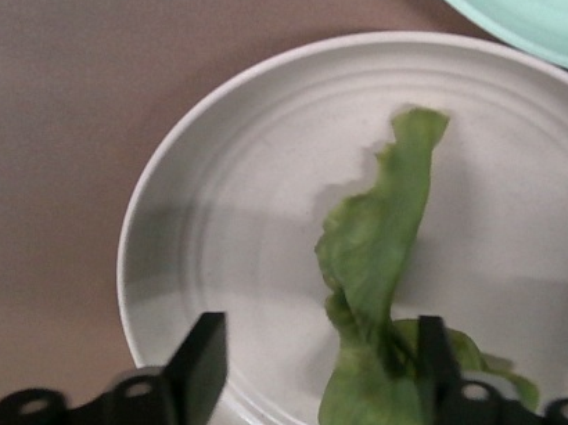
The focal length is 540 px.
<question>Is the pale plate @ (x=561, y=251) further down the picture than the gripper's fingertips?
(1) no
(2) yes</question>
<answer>1</answer>
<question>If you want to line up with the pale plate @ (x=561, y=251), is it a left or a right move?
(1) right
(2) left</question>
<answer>1</answer>
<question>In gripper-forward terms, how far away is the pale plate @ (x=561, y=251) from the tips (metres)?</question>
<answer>0.021 m</answer>
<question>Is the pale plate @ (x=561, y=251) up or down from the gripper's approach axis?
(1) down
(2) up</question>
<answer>2</answer>
